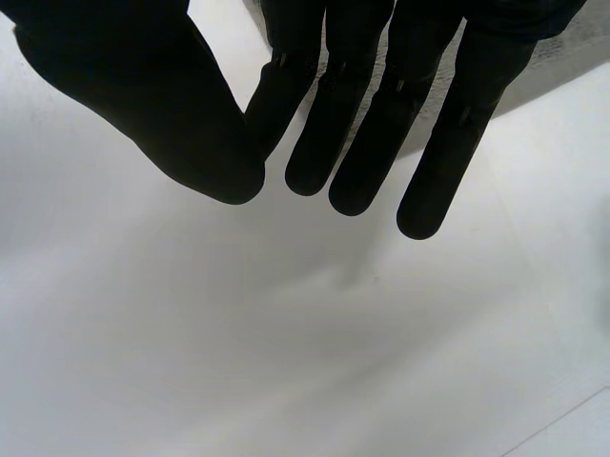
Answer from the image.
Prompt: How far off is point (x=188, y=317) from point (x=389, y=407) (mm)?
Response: Around 125 millimetres.

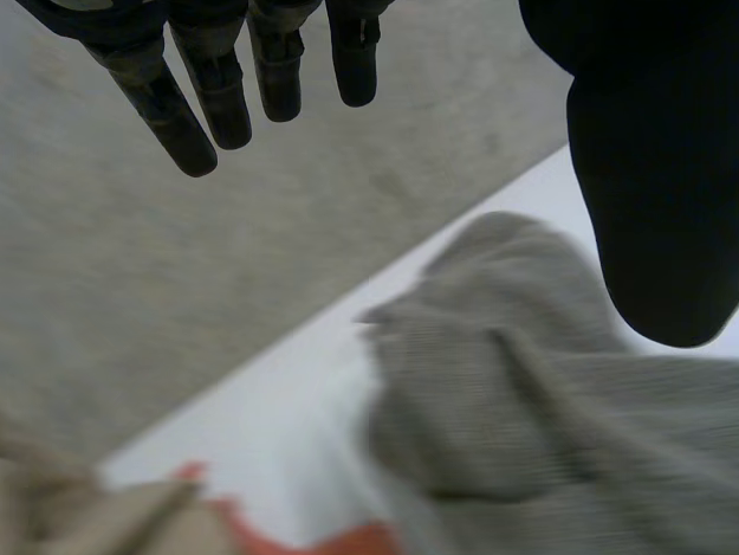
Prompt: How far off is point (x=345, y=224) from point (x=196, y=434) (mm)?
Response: Around 333 millimetres.

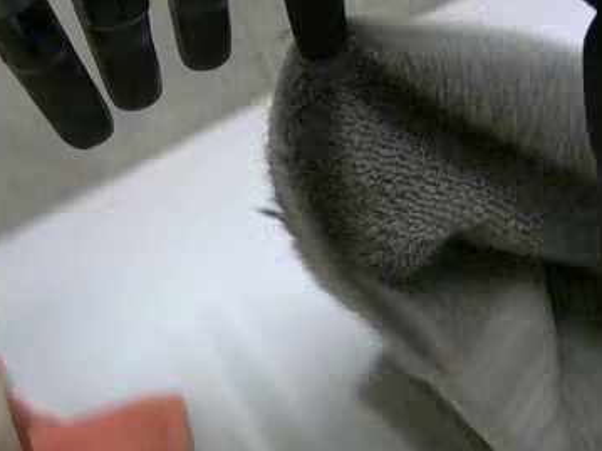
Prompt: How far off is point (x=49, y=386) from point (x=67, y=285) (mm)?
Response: Around 122 millimetres.

